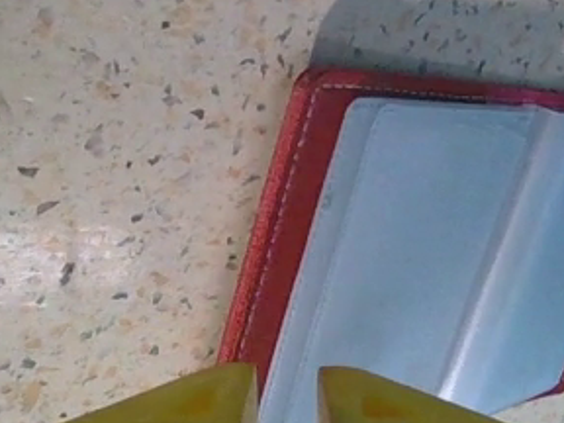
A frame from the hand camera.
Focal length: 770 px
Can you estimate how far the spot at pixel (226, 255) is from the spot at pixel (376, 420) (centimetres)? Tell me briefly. Close to 8.1 cm.
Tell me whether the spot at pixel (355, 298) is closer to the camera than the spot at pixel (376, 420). No
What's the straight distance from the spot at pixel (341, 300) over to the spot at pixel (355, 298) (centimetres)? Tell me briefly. Looks like 0.4 cm.
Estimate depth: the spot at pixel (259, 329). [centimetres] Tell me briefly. About 15.9 cm from the camera.
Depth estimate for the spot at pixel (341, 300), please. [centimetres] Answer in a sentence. It's roughly 16.8 cm from the lens.
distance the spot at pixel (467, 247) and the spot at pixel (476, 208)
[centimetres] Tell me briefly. Close to 1.1 cm.
